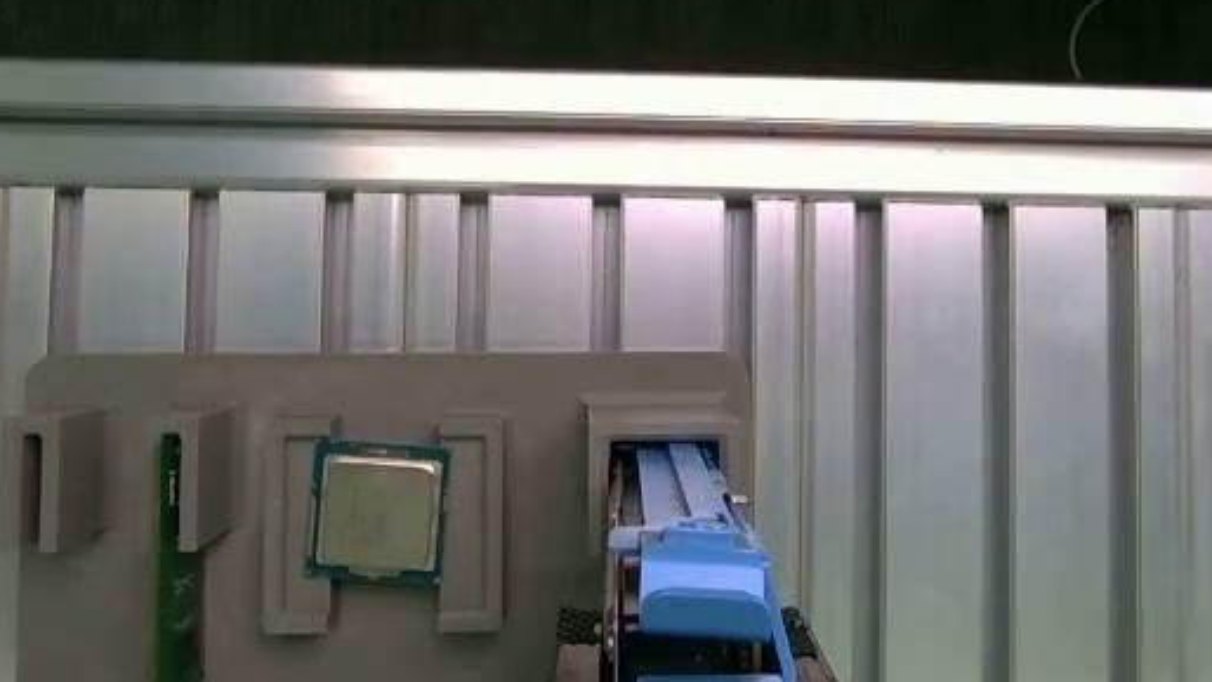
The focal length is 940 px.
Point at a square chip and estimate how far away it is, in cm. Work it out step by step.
Location: (376, 510)
Endpoints: (372, 582), (382, 445)
Size in pixels = sqrt((382 - 372)**2 + (582 - 445)**2) = 137 px
Physical size ~ 3.7 cm
Distance = focal length * physical size / size in pixels = 940 * 3.7 / 137 = 25.4 cm
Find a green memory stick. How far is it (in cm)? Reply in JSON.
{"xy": [175, 612], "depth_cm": 24.5}
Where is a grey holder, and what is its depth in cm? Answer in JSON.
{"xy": [517, 399], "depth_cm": 26.9}
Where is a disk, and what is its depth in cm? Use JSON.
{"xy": [692, 612], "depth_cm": 12.5}
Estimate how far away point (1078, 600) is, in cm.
28.2
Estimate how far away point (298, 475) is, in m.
0.26
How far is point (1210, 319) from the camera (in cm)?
28.9
